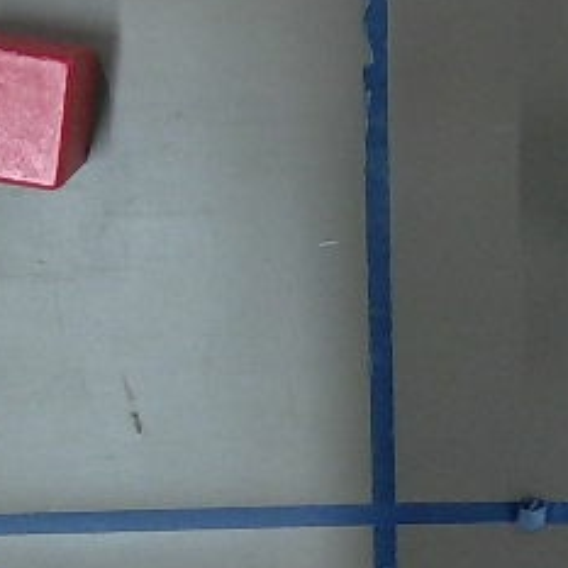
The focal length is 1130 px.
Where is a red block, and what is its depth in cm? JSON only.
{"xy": [15, 96], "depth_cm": 39.6}
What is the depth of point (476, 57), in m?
0.44
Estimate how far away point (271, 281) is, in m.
0.46
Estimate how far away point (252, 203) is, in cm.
45.6
